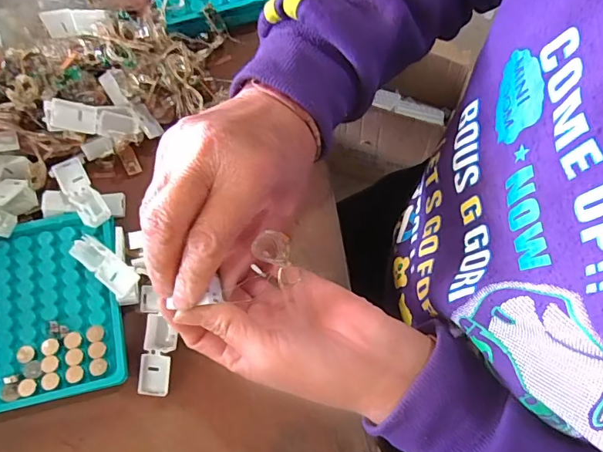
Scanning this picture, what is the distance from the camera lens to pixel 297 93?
0.860 ft

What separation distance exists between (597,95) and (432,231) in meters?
0.13

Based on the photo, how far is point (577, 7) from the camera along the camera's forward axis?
20.3 cm

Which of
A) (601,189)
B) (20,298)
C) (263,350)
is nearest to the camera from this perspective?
(601,189)

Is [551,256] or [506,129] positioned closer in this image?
[551,256]

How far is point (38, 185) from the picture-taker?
38.3 centimetres

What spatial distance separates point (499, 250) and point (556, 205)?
0.04m

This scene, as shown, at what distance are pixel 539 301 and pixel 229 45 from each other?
0.34m

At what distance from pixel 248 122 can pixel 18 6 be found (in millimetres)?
316

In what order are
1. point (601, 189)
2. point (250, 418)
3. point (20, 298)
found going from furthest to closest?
point (20, 298), point (250, 418), point (601, 189)

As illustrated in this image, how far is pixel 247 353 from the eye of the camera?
0.23m

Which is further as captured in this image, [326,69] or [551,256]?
[326,69]

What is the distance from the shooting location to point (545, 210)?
0.21 m

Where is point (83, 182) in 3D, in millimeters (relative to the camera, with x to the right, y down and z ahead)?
(-158, -30, 361)

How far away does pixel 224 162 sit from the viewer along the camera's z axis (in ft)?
0.70

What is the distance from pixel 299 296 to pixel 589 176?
0.560 feet

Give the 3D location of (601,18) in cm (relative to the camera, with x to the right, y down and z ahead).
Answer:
(12.9, -8.9, 18.9)

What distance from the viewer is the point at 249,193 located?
0.712 feet

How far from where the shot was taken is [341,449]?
0.29 meters

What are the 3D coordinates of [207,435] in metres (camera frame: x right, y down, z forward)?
(-0.063, 0.142, 0.302)

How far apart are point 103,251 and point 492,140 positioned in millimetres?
273

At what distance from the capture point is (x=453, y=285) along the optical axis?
0.25 metres

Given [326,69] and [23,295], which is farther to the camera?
[23,295]
